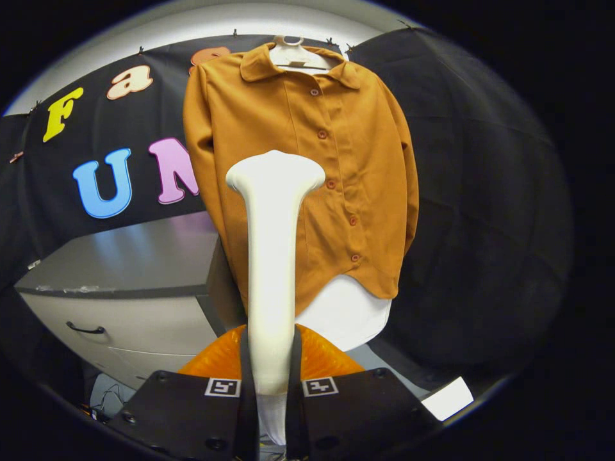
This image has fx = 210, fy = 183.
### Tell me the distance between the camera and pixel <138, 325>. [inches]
7.3

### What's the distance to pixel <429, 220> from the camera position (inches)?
28.6

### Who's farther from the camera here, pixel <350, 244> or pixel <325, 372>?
pixel <350, 244>

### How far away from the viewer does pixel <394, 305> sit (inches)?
36.5

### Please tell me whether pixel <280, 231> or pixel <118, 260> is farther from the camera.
pixel <118, 260>

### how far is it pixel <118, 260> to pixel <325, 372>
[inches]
13.8

